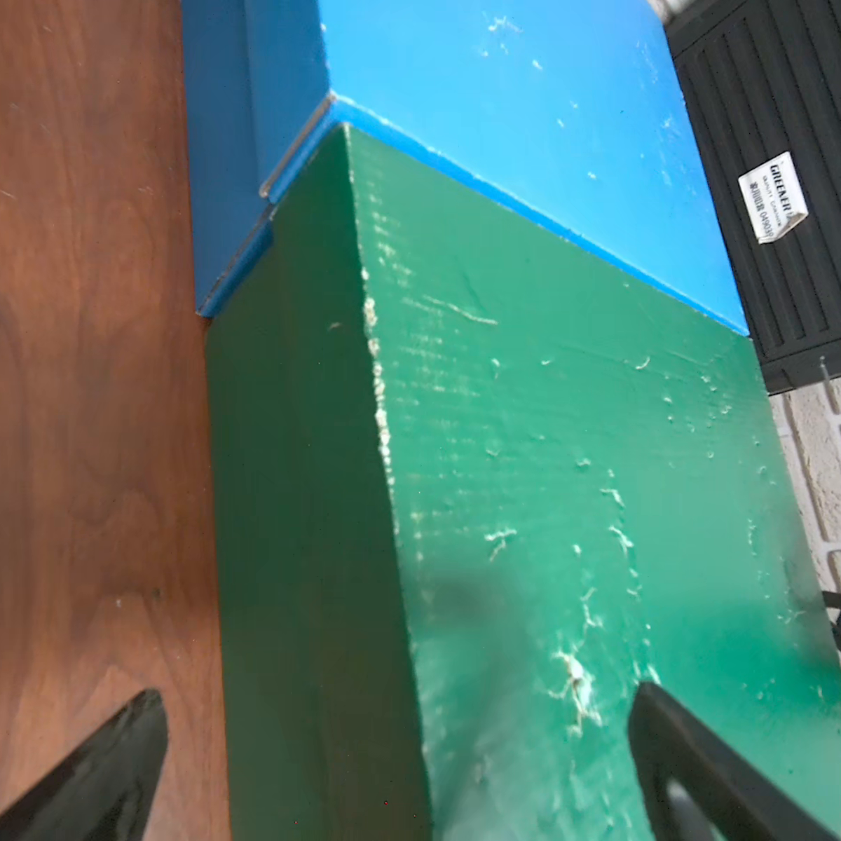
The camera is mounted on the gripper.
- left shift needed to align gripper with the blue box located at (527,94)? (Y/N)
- N
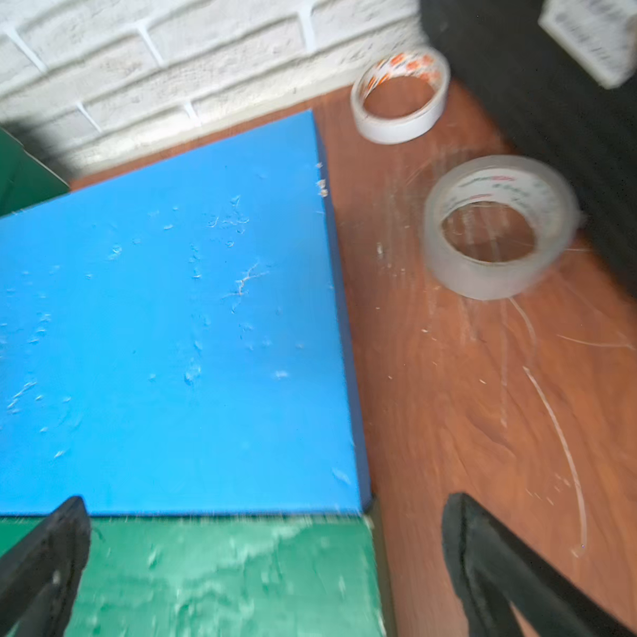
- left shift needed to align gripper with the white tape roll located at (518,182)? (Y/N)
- N
